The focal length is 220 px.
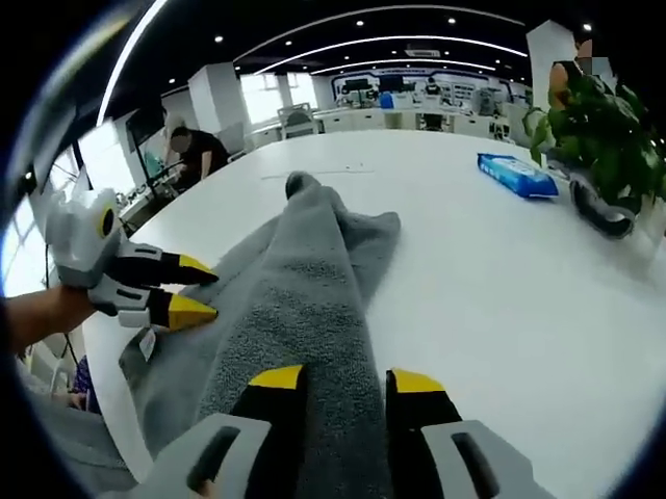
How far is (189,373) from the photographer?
13.2 cm

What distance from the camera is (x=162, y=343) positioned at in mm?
159

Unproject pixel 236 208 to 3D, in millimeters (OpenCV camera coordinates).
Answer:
(-206, -114, 381)

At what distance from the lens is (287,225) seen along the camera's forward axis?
0.595 ft

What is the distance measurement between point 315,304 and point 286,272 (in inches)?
1.08

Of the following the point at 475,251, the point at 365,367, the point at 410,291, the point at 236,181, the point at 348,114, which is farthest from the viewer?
the point at 348,114

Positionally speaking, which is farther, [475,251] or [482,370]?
[475,251]

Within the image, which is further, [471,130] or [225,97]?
[225,97]

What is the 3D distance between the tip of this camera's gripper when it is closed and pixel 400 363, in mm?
28

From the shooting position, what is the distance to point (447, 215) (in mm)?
252

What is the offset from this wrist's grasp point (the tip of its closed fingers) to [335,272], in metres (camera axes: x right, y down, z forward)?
(-0.016, -0.052, 0.009)

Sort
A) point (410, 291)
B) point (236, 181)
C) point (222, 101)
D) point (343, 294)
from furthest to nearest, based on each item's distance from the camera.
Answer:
point (222, 101) > point (236, 181) > point (410, 291) > point (343, 294)

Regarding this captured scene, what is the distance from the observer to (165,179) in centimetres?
144.3

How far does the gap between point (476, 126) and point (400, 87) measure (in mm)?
3450

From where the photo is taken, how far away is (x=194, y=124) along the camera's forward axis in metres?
2.876

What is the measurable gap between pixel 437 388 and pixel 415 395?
0.040 feet

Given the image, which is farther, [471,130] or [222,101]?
[222,101]

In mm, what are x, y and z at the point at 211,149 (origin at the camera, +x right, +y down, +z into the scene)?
(-1183, -1064, 1513)

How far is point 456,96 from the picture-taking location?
11.918ft

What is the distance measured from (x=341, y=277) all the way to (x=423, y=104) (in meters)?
3.214

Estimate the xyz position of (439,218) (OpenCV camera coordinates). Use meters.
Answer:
(0.120, -0.060, 0.249)

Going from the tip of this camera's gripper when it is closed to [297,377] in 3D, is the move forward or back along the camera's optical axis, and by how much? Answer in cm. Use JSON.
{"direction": "back", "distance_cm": 3.9}

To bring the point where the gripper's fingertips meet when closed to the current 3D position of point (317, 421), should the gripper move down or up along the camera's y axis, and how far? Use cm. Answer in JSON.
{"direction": "down", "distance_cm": 1.8}

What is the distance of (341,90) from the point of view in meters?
4.262

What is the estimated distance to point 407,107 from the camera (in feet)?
7.429

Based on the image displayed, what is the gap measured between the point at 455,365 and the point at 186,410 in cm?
19.7

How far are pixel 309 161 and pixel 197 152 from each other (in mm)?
1702
